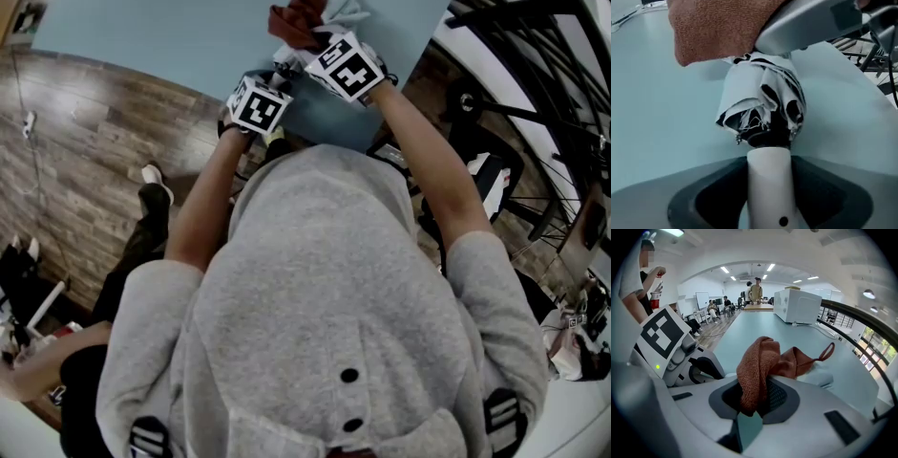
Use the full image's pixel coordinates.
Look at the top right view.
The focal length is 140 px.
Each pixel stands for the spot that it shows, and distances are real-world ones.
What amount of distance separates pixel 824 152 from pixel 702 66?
0.659 ft

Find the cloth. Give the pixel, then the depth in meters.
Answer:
(729, 15), 0.077 meters

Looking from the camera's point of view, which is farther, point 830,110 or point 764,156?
point 830,110

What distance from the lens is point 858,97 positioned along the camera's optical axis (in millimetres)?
178

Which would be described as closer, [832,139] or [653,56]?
[832,139]

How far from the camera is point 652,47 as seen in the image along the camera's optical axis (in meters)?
0.225

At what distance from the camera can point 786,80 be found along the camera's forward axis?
0.098m

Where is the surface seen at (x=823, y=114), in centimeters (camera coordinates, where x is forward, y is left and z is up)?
(15.5, -8.4, -0.1)

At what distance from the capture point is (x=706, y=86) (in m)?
0.171

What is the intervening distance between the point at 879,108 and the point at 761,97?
207 millimetres

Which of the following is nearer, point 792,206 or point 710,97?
point 792,206

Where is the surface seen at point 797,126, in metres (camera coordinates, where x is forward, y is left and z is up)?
(0.101, -0.032, -0.010)

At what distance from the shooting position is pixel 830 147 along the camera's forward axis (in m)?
0.129

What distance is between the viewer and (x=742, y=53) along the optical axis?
0.337 feet

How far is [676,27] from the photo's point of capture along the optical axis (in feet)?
0.284

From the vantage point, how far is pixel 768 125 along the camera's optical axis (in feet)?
0.319

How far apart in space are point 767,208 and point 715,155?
0.207 ft

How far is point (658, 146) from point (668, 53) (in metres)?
0.179
